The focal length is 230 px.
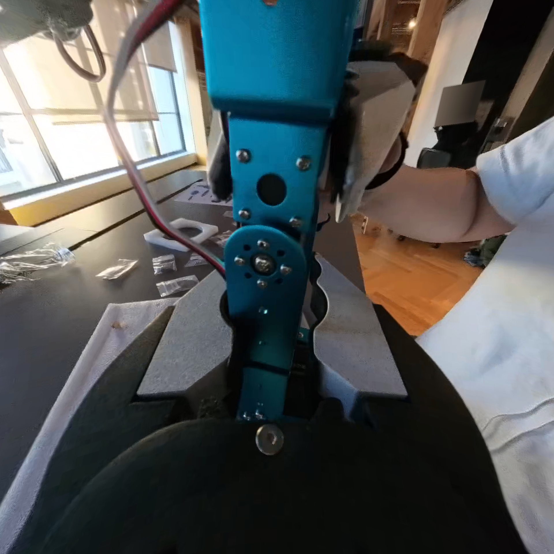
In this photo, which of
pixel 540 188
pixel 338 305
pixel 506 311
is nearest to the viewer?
pixel 338 305

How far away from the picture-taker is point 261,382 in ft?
0.342

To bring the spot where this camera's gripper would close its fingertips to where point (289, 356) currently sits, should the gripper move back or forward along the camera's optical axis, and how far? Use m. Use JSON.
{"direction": "back", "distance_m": 0.055}

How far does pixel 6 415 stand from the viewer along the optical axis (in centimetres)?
22.2

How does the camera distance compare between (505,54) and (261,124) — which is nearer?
(261,124)

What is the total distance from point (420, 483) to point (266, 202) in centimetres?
7.1

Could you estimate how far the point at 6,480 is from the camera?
7.26 inches

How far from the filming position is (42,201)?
114.46 inches

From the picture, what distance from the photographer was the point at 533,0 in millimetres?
3220

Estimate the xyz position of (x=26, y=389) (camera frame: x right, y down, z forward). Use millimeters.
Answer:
(-263, 118, 244)

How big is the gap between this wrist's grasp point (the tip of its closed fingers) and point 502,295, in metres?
0.224

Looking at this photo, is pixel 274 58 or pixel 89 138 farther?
pixel 89 138

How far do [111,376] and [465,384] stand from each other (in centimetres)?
28.0

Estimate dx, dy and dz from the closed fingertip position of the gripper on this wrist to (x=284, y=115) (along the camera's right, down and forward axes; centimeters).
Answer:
(0.2, -2.3, -9.9)

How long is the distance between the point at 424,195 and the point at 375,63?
0.669 feet

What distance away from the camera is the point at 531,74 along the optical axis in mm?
3639

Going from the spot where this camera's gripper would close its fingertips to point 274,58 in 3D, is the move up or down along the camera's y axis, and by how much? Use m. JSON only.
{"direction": "up", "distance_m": 0.030}

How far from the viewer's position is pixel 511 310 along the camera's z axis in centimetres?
20.5

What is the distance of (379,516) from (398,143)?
0.161 meters

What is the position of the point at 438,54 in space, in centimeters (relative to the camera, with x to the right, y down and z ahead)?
(319.0, -438.7, 459.3)

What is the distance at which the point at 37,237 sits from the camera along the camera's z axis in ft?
1.696

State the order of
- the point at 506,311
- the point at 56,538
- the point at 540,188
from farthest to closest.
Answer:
the point at 540,188
the point at 506,311
the point at 56,538

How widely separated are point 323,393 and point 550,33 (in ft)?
20.520

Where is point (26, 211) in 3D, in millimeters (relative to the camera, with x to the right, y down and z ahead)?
(-2970, -783, 2761)

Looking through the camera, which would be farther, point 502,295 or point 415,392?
point 502,295

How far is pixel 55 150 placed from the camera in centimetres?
325.4

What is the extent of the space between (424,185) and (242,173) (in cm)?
28.1
